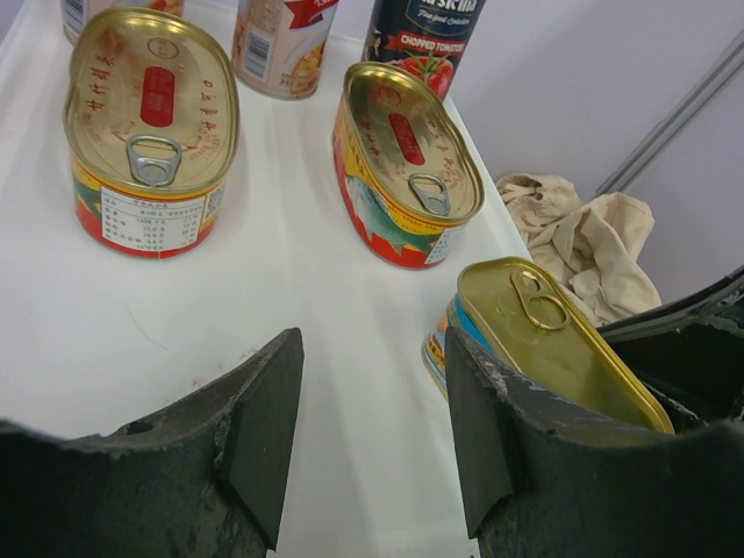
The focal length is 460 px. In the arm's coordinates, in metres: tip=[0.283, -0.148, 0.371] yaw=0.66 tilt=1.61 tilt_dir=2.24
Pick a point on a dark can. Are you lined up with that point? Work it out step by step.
Dark can: at (420, 35)
Going straight down, the gripper lands at: (328, 407)
Error right in the picture ≈ 0.027 m
Error up in the picture ≈ 0.235 m
Picture right, in the arm's axes = (cos(yaw), sin(yaw)) = (cos(0.66), sin(0.66)) = (0.790, 0.613)
Picture up, in the arm's axes = (-sin(yaw), cos(yaw)) = (-0.613, 0.790)
Move = error right × picture right + error up × picture up = 0.027 × (0.790, 0.613) + 0.235 × (-0.613, 0.790) = (-0.123, 0.202) m
Target = tip + move = (0.283, -0.148) + (-0.123, 0.202) = (0.160, 0.054) m
Length of the move = √((-0.123)² + 0.202²) = 0.237 m
Lined up (within 0.02 m)? 0.237 ≥ 0.02, so no
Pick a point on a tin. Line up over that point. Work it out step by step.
Tin: at (151, 107)
Going straight down, the gripper lands at: (328, 407)
Error right in the picture ≈ -0.103 m
Error up in the picture ≈ 0.113 m
Picture right, in the arm's axes = (cos(yaw), sin(yaw)) = (cos(0.66), sin(0.66)) = (0.790, 0.613)
Picture up, in the arm's axes = (-sin(yaw), cos(yaw)) = (-0.613, 0.790)
Move = error right × picture right + error up × picture up = -0.103 × (0.790, 0.613) + 0.113 × (-0.613, 0.790) = (-0.151, 0.026) m
Target = tip + move = (0.283, -0.148) + (-0.151, 0.026) = (0.132, -0.122) m
Length of the move = √((-0.151)² + 0.026²) = 0.153 m
Lined up already (within 0.02 m)? 0.153 ≥ 0.02, so no
